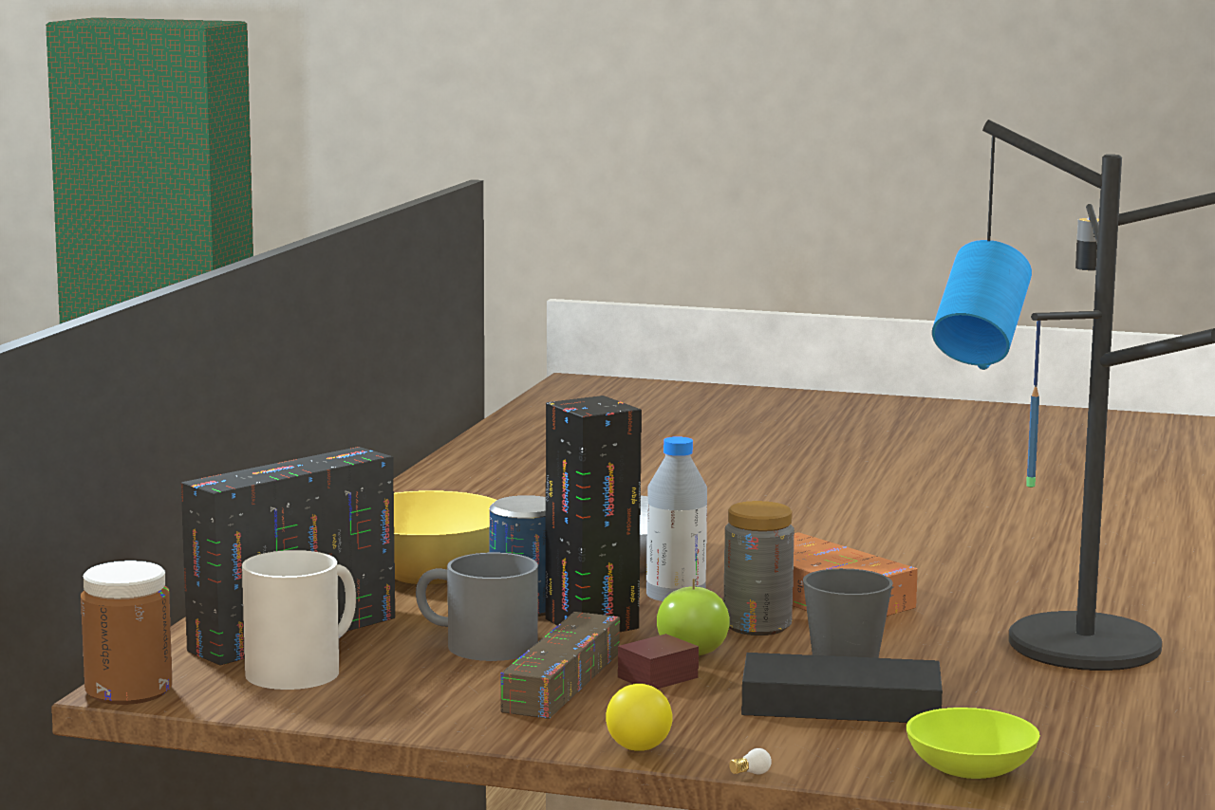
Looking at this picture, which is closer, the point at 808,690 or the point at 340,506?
the point at 808,690

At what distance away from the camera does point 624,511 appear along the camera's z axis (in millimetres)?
2221

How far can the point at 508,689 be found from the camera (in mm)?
2017

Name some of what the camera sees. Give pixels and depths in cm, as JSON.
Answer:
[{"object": "mug", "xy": [487, 605], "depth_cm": 214.9}, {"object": "ball", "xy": [639, 717], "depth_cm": 190.7}]

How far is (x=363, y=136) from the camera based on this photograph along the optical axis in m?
4.807

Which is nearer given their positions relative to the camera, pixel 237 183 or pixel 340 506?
pixel 340 506

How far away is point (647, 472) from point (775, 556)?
0.662m

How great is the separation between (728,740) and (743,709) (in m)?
0.063

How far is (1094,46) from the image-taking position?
5472 millimetres

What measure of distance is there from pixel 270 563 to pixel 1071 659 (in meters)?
0.762

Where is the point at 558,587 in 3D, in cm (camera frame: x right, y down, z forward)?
(-4.9, 18.2, 225.3)

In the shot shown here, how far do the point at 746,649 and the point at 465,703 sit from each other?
306 mm

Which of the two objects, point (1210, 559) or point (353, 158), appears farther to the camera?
point (353, 158)

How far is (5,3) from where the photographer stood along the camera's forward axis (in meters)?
4.468

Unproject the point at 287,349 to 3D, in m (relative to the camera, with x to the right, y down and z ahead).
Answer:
(-0.393, -0.068, 2.781)

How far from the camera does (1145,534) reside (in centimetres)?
260.9

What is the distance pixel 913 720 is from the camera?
1.921 m

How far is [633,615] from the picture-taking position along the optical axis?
7.386 feet
